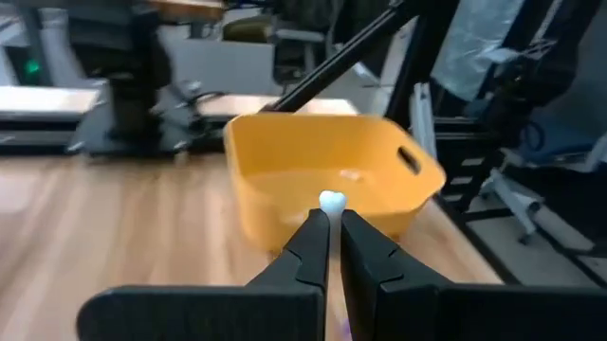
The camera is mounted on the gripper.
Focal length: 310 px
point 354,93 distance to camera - 279.3 centimeters
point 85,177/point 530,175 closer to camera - point 85,177
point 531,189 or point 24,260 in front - point 24,260
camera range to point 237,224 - 31.9 centimeters
